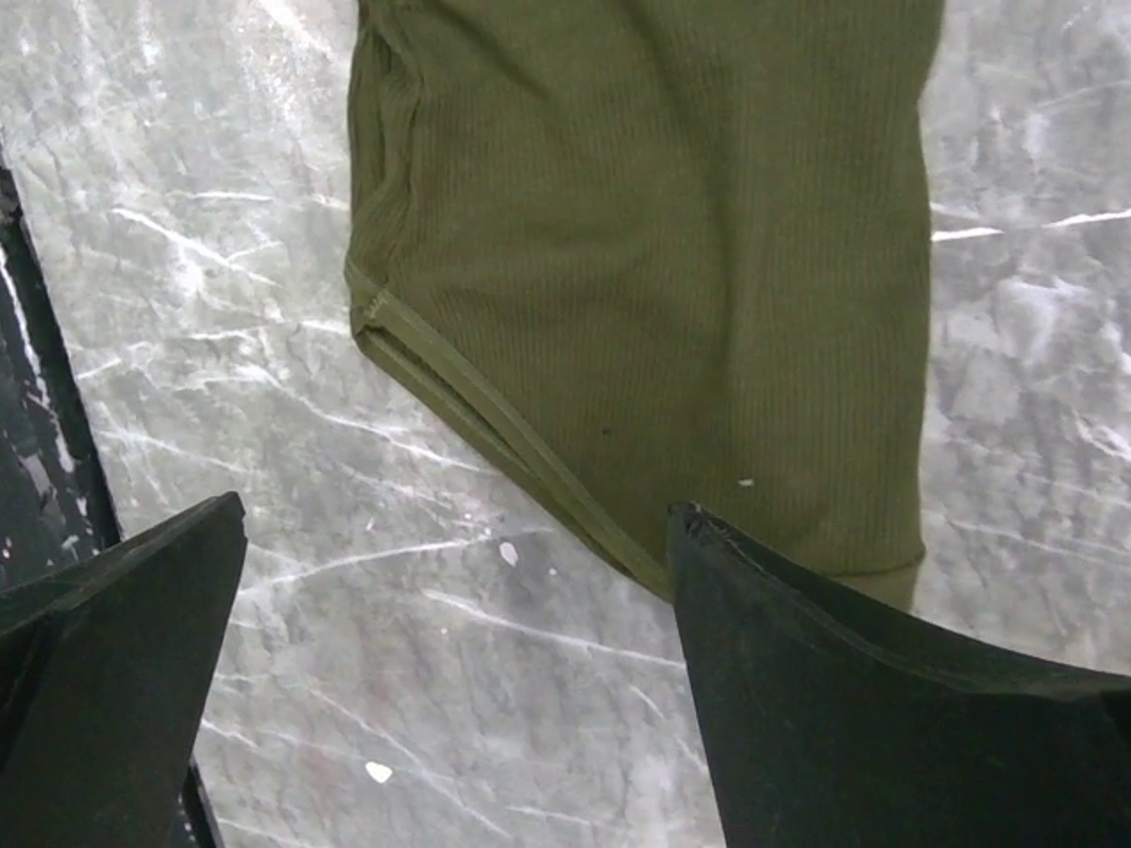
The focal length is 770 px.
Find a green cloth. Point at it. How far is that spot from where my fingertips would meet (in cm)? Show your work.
Where the fingertips would meet: at (449, 517), depth ≈ 14.9 cm
Green cloth: at (638, 257), depth ≈ 20.0 cm
Ahead = object depth - fingertip depth = 20.0 - 14.9 = 5.1 cm
Right of the fingertips ≈ 4.8 cm
Down from the fingertips ≈ -6.1 cm
Straight-line distance = sqrt(ahead^2 + right^2 + down^2) = sqrt(5.1^2 + 4.8^2 + (-6.1)^2) = 9.3 cm
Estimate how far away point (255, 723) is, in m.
0.29
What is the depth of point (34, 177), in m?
0.23
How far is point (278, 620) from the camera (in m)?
0.27
